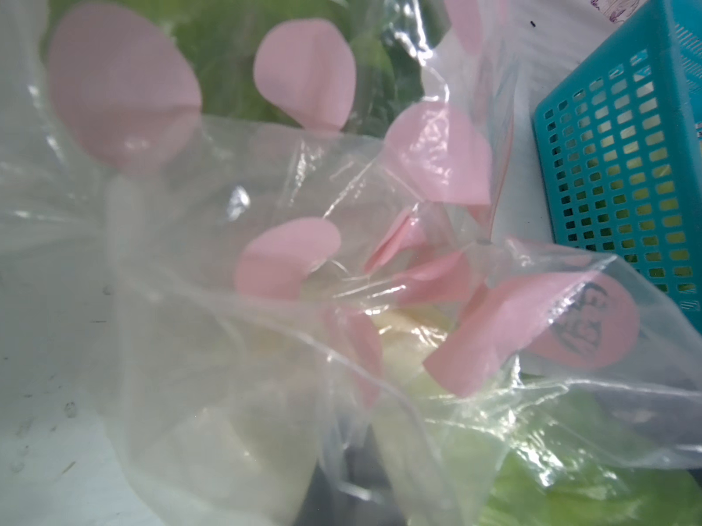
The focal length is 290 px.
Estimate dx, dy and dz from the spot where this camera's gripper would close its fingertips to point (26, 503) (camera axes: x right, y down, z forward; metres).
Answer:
(-0.119, 0.033, 0.013)

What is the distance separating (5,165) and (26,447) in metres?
0.099

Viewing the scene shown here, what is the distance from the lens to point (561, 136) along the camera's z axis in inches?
9.78

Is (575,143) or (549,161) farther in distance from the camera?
(549,161)

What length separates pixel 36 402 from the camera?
4.40 inches

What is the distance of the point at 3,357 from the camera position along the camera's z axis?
10.9 cm

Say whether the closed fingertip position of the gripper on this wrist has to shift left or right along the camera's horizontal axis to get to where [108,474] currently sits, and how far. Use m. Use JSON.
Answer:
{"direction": "left", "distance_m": 0.098}

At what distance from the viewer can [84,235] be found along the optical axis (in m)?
0.121

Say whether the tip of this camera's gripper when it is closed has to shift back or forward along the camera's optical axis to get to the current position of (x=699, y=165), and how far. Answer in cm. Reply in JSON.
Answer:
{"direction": "forward", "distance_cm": 7.5}

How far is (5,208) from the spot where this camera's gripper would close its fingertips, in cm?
14.9

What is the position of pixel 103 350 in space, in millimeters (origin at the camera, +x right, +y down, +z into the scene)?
(-102, 34, 122)

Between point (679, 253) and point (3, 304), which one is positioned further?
point (679, 253)

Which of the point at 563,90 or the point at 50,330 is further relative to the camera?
the point at 563,90

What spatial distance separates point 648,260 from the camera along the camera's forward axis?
0.670 ft

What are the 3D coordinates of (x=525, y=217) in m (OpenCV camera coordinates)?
(0.156, -0.039, 0.264)

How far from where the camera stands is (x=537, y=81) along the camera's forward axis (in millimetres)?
293

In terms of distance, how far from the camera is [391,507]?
0.061 m

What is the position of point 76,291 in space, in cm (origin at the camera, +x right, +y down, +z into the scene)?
(-11.1, 1.1, 11.9)

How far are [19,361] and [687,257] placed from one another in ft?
1.120

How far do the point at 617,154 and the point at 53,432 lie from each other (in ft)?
1.143

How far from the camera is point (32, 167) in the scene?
11.3 cm

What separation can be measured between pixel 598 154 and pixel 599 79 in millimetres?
52

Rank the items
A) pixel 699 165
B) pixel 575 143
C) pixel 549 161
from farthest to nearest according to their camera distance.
pixel 549 161 > pixel 575 143 > pixel 699 165

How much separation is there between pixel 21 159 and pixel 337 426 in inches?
5.86

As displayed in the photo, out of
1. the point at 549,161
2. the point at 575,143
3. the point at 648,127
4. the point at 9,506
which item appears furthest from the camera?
the point at 549,161

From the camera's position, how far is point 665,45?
6.85 inches
